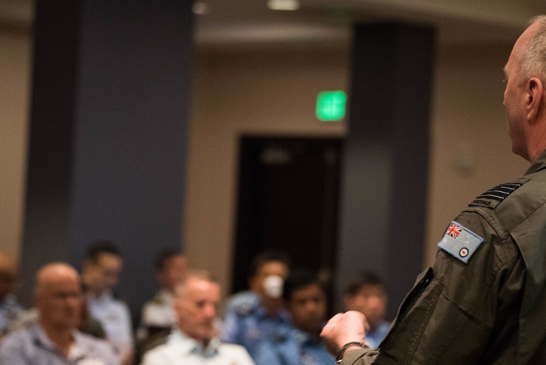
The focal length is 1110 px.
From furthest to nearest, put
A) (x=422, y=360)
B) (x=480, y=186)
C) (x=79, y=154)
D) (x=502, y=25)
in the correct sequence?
1. (x=480, y=186)
2. (x=502, y=25)
3. (x=79, y=154)
4. (x=422, y=360)

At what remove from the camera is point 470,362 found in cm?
179

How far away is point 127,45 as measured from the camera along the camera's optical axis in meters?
7.73

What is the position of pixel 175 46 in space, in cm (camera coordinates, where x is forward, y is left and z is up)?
(802, 70, 98)

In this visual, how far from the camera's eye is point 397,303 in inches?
373

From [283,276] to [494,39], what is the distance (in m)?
3.94

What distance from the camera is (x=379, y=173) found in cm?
937

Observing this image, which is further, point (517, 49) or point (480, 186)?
point (480, 186)

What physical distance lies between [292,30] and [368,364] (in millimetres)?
9710

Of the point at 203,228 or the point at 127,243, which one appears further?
the point at 203,228

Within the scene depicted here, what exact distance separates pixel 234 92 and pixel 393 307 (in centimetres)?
446

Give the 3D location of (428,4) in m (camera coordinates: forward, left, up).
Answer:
(8.67, -1.21, 1.38)

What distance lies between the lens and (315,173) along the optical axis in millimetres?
12419

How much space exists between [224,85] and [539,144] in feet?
36.8

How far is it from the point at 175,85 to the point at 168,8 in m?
0.56

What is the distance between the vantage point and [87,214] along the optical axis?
7.51m

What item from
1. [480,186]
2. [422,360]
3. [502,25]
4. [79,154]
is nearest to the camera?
[422,360]

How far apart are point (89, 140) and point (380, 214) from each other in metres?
2.88

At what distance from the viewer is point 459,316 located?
1.76 metres

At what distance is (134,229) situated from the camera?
308 inches

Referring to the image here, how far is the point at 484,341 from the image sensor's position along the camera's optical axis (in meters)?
1.78

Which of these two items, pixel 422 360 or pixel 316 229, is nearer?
pixel 422 360

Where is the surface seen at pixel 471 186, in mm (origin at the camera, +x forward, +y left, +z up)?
(11131, -1984, -45)
